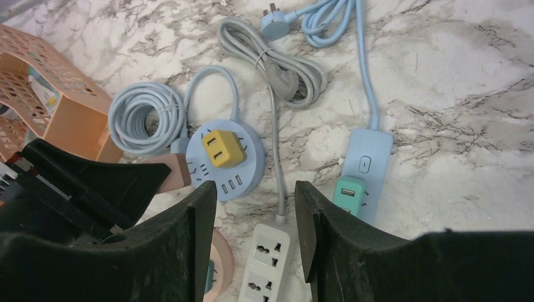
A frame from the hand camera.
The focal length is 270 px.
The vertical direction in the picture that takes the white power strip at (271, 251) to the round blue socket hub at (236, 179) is up.
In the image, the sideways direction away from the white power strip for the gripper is left.
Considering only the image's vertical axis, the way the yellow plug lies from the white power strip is up.
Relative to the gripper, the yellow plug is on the left.
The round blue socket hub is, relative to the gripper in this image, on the left.
